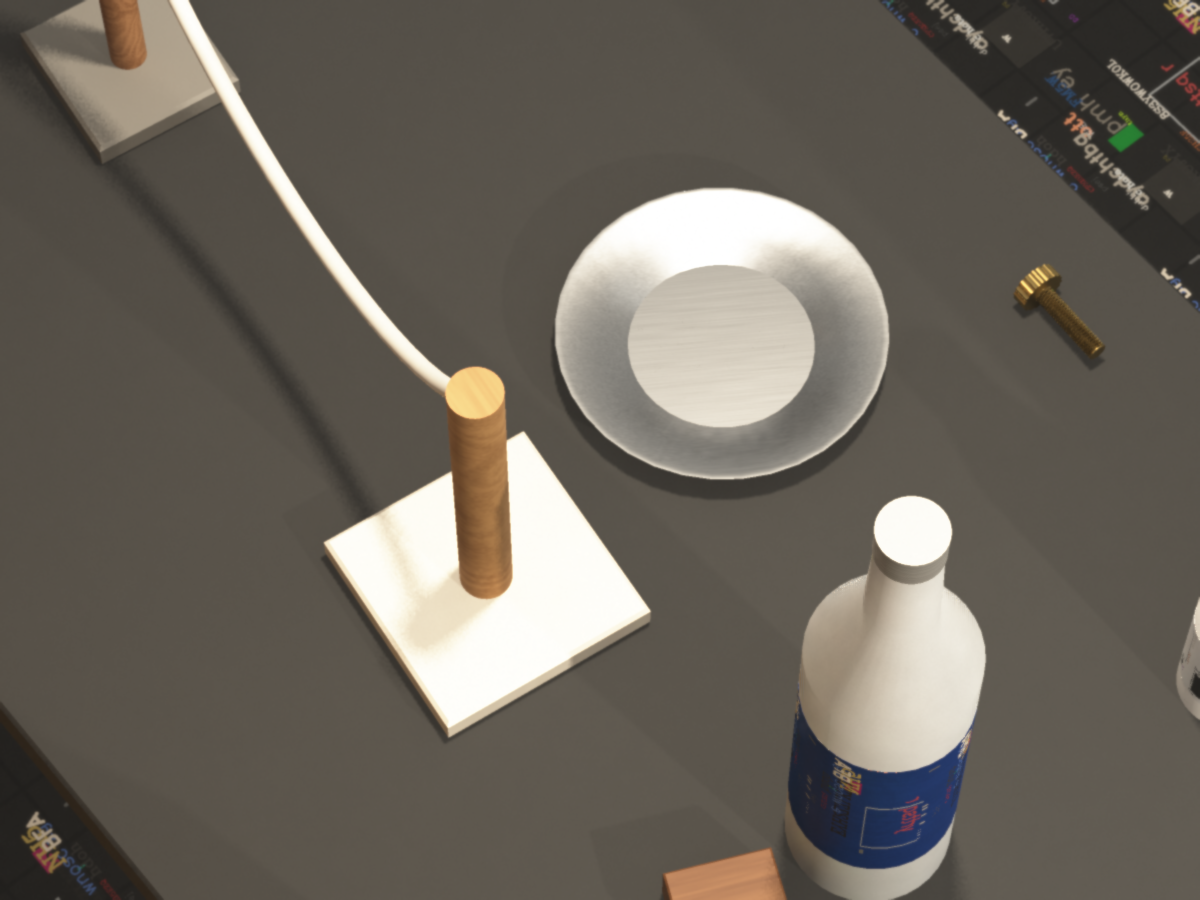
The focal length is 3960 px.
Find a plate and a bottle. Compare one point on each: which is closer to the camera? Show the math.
Plate: pixel (722, 333), depth ≈ 192.1 cm
Bottle: pixel (884, 715), depth ≈ 161.7 cm
Compare the depths: 161.7 < 192.1
Closer: bottle
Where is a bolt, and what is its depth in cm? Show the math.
Pixel: (1047, 297)
Edge pixels: (1026, 276), (1102, 351)
Span in the image = sqrt((1102 - 1026)^2 + (351 - 276)^2) = 107 px
Real span ≈ 5.2 cm
Distance = focal length * real span / span in the image = 3960 * 5.2 / 107 = 192.4 cm
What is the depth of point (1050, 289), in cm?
191.8
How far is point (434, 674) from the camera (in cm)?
182.5
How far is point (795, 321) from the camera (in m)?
1.924
